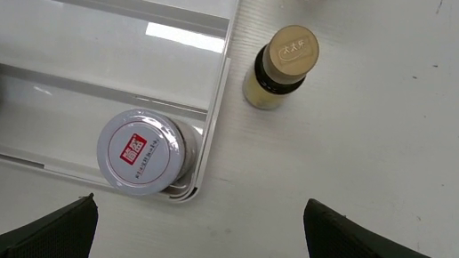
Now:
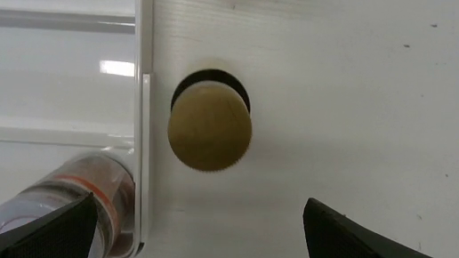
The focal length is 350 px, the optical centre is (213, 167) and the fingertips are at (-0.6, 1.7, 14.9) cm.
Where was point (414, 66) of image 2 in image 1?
[419, 93]
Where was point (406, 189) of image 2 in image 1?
[409, 192]
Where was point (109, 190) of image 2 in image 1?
[186, 134]
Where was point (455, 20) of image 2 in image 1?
[451, 64]
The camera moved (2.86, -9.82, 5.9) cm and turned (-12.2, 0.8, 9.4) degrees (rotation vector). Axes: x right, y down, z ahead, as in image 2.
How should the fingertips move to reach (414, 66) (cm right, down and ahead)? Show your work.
Same point in image 1: (419, 93)
Lens distortion: small
With the camera's turn undone = (419, 93) rotated by (12.2, -0.8, -9.4) degrees = (407, -25)
Shift in y = -25 − 66 = -91 px
Pixels from centre = -25 − 167 = -192 px
Depth = (focal length × move down − pixels from centre × move ahead) / shift = (350 × (-9.82) − (-192) × 5.9) / (-91) = (-3437 − (-1132.8)) / (-91) = -2304.2 / (-91) = 25.3 cm
Right of the camera ≈ 14.7 cm
Down from the camera ≈ -7.4 cm
From the fingertips = (right, down, depth) − fingertips = (14.7, -7.4, 25.3) − (-0.6, 1.7, 14.9) = (15.3, -9.1, 10.4) cm
Between the fingers? no
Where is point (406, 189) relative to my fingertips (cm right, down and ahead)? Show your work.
Same point in image 1: (409, 192)
Lens distortion: small
With the camera's turn undone = (409, 192) rotated by (12.2, -0.8, -9.4) degrees = (401, 85)
Shift in y = 85 − 189 = -104 px
Pixels from centre = 85 − 167 = -82 px
Depth = (focal length × move down − pixels from centre × move ahead) / shift = (350 × (-9.82) − (-82) × 5.9) / (-104) = (-3437 − (-483.8)) / (-104) = -2953.2 / (-104) = 28.4 cm
Right of the camera ≈ 15.8 cm
Down from the camera ≈ 1.8 cm
From the fingertips = (right, down, depth) − fingertips = (15.8, 1.8, 28.4) − (-0.6, 1.7, 14.9) = (16.4, 0.1, 13.5) cm
Between the fingers? no
